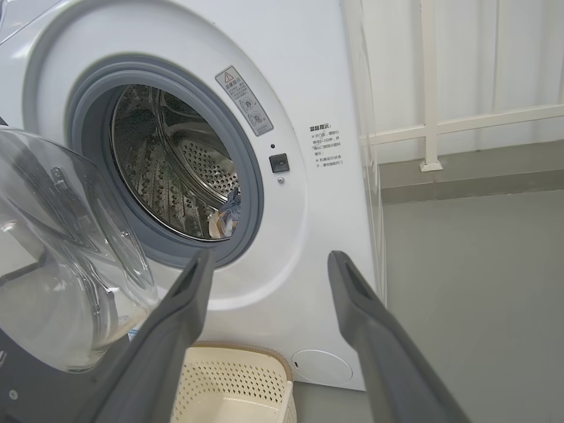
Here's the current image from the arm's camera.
### Which is nearer to us in this shot, the spot at pixel (494, 383) or the spot at pixel (557, 203)?
spot at pixel (494, 383)

### the depth at the spot at pixel (304, 101)? I need it in m. Leave out the unit.
0.293

### Kindly provide the distance between the spot at pixel (507, 68) and the spot at pixel (3, 84). I need it in m. Leave out the unit.
1.260

### How far does the camera sit from the spot at pixel (406, 211)? I need it in m. Leave out the unit.
1.028

### Which has more distance from the camera: the spot at pixel (507, 68) or the spot at pixel (3, 84)?
spot at pixel (507, 68)

### Estimate the distance between the camera and the spot at pixel (558, 333). I need it in m. Leave out the unit.
0.530

### I want to know how far the spot at pixel (558, 333) is from the spot at pixel (304, 101). I need it in m. Leave out the unit.
0.635

